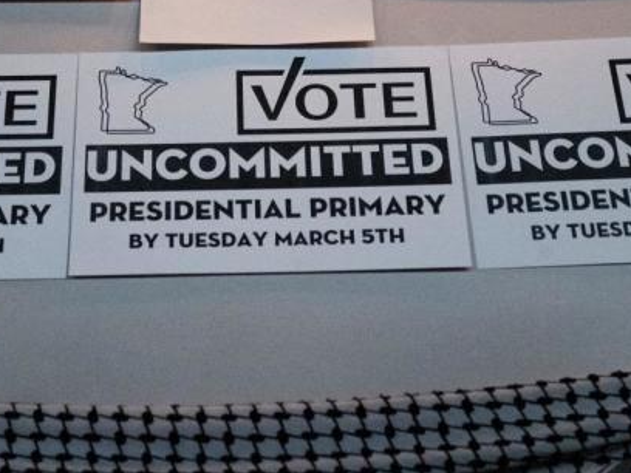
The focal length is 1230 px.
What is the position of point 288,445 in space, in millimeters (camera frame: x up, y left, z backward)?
(-235, 32, -1428)

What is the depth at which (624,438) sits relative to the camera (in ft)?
4.75

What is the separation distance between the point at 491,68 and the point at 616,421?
0.52 m

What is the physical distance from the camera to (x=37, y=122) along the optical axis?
1638 mm

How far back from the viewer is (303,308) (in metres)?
1.57

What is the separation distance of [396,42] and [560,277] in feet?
1.30

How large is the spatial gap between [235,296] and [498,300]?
13.1 inches

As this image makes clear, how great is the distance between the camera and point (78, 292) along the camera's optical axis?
5.13 ft

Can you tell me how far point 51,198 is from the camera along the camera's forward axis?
62.8 inches

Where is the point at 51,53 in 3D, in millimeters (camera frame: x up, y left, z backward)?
(256, 369, -1691)

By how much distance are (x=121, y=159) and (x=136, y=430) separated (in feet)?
1.25

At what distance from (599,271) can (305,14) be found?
1.73 ft

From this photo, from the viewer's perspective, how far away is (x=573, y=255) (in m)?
1.61

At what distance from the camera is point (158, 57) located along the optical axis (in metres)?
1.69

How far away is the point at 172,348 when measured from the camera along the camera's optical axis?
5.06ft

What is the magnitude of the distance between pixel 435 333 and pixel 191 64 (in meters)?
0.49

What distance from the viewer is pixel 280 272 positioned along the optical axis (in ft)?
5.19

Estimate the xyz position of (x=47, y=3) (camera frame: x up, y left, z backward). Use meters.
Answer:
(0.33, 0.39, -1.73)
